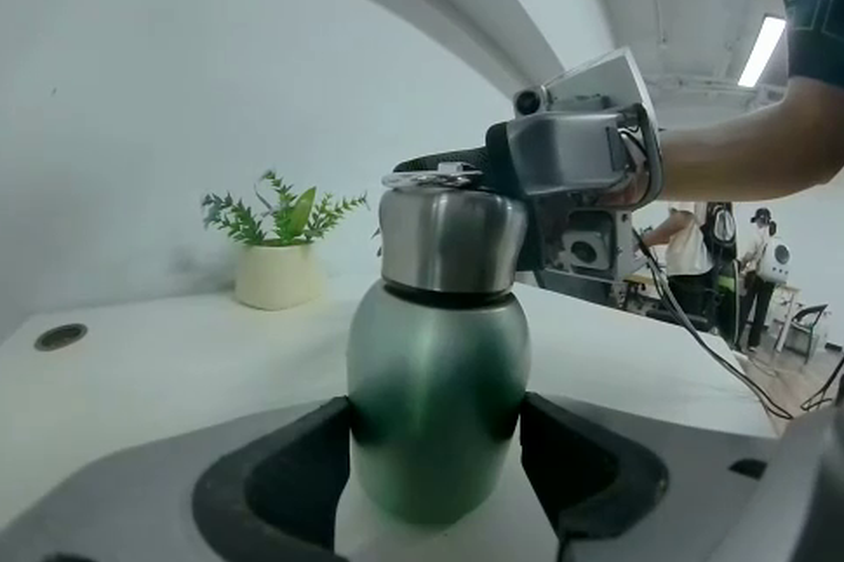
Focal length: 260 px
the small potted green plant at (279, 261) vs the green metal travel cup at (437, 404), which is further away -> the small potted green plant
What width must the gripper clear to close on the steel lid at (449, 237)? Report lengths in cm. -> about 2.8 cm
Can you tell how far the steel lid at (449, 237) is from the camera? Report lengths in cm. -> about 6.6 cm
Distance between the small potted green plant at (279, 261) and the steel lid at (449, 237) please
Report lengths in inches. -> about 11.4 in
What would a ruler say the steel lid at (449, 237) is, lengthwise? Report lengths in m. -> about 0.041 m
